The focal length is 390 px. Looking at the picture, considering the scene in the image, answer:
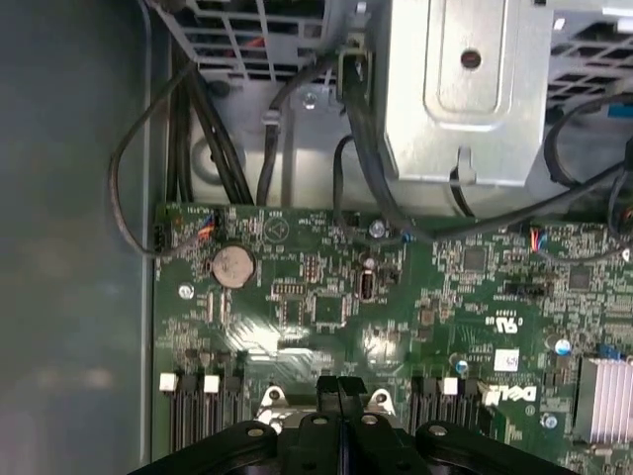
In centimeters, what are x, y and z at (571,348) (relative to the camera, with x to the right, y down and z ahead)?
(13.9, 5.7, 21.1)

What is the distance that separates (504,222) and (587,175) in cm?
6.8

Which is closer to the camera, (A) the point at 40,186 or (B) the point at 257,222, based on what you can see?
(A) the point at 40,186

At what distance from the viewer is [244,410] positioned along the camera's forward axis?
205 mm

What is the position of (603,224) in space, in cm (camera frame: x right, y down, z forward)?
(15.5, -1.0, 20.7)

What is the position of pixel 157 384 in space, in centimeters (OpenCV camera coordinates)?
(-8.1, 7.3, 20.1)

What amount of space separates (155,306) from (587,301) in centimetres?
22.9

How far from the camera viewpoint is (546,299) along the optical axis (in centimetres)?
20.9

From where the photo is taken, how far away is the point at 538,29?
11.5 cm

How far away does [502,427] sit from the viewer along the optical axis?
7.63 inches

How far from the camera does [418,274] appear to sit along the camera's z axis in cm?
20.5

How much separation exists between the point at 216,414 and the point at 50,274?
119mm

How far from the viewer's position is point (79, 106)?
130mm

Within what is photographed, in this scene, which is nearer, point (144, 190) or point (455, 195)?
point (144, 190)

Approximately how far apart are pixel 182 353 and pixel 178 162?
0.100 m

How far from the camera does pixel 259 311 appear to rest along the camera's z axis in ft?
0.664

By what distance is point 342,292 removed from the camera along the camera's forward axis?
0.668 ft

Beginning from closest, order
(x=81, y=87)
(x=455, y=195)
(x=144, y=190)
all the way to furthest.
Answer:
(x=81, y=87) → (x=144, y=190) → (x=455, y=195)

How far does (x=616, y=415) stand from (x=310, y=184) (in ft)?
0.669

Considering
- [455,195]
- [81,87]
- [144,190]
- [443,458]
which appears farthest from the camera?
[455,195]

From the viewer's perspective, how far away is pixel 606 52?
14.6 cm

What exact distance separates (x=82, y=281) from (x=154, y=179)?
0.247 feet

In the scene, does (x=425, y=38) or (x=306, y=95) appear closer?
(x=425, y=38)
